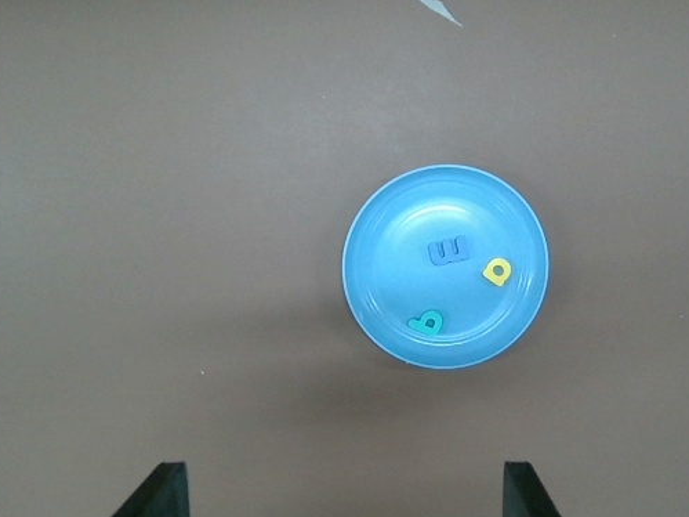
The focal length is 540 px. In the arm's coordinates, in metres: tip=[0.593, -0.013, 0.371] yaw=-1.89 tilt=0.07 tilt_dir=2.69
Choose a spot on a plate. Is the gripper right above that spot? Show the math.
Plate: pixel (391, 226)
Spot straight below the gripper: (374, 276)
Error right in the picture ≈ 0.018 m
Error up in the picture ≈ 0.049 m
Picture right, in the arm's axes = (cos(yaw), sin(yaw)) = (cos(-1.89), sin(-1.89)) = (-0.314, -0.949)
Picture up, in the arm's axes = (-sin(yaw), cos(yaw)) = (0.949, -0.314)
Move = error right × picture right + error up × picture up = 0.018 × (-0.314, -0.949) + 0.049 × (0.949, -0.314) = (0.041, -0.032) m
New position = tip + move = (0.593, -0.013) + (0.041, -0.032) = (0.634, -0.045) m
Distance to move = √(0.041² + (-0.032)²) = 0.052 m
Lined up (within 0.02 m)? 0.052 ≥ 0.02, so no
